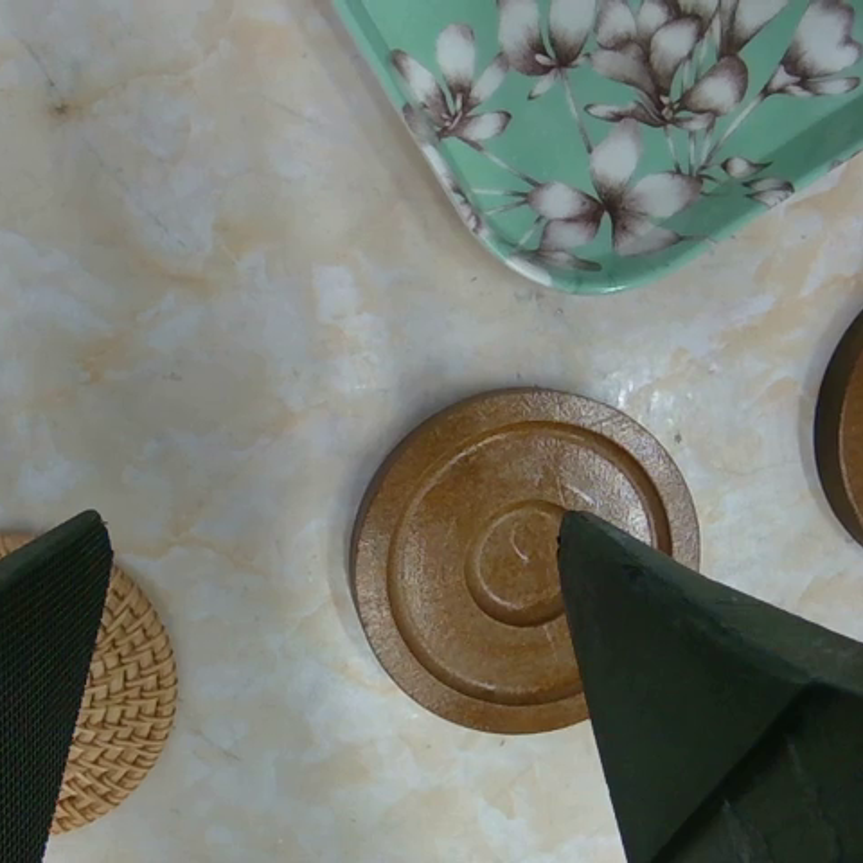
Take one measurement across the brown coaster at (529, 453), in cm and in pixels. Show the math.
Real size: about 10.7 cm
Edges: (410, 693), (614, 411)
Size in pixels = sqrt((614 - 410)^2 + (693 - 411)^2) = 348 px
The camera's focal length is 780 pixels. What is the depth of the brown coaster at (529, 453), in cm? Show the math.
Distance from the camera = focal length * real size / size in pixels = 780 * 10.7 / 348 = 24.0 cm
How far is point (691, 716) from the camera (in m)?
0.095
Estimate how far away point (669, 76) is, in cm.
22.8
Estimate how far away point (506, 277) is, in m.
0.237
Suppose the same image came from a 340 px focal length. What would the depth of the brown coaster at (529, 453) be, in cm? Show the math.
Distance from the camera = focal length * real size / size in pixels = 340 * 10.7 / 348 = 10.5 cm
